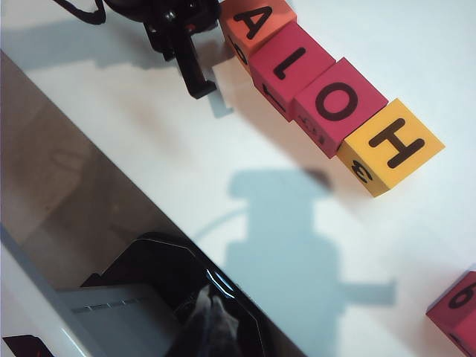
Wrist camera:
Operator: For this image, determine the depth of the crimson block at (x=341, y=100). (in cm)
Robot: Maybe 25.6cm.
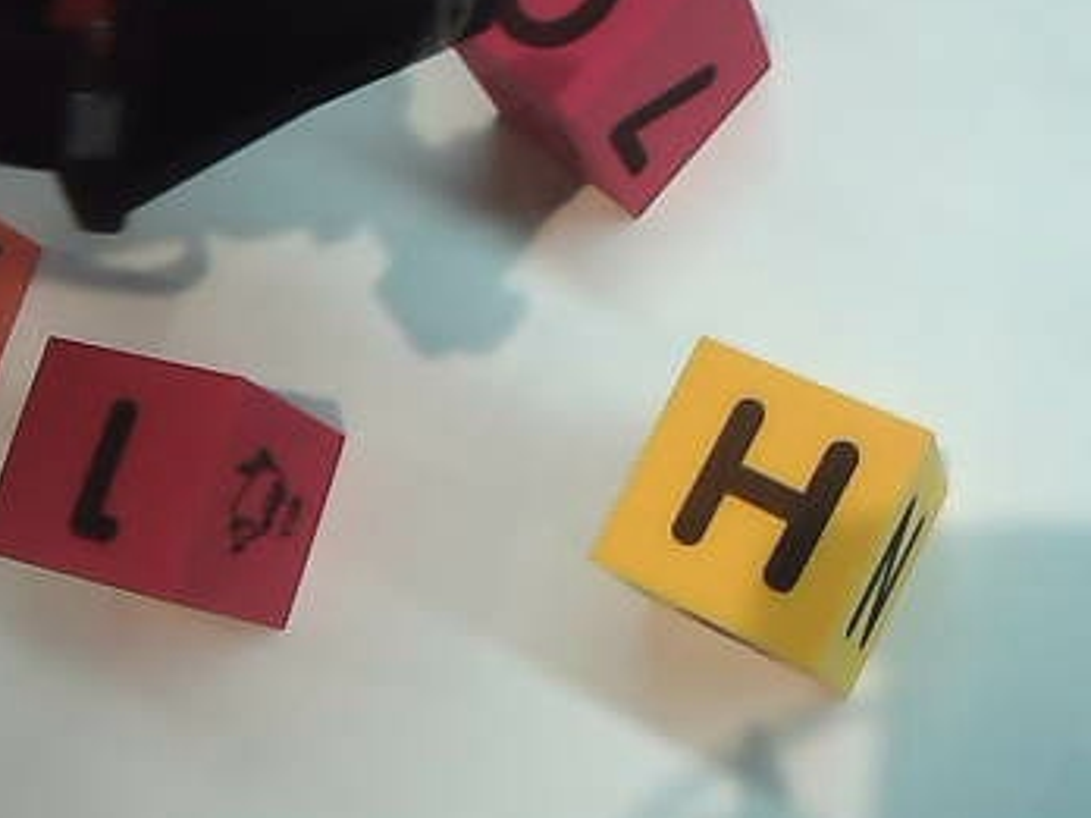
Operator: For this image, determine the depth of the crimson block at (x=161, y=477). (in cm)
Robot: Maybe 30.4cm.
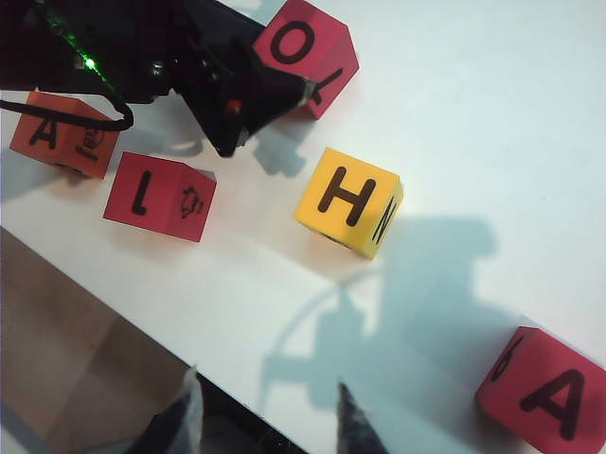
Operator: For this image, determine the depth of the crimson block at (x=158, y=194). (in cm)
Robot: Maybe 29.6cm.
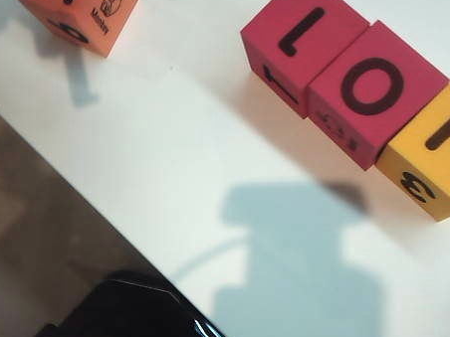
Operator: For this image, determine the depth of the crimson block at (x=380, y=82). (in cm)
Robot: Maybe 23.5cm.
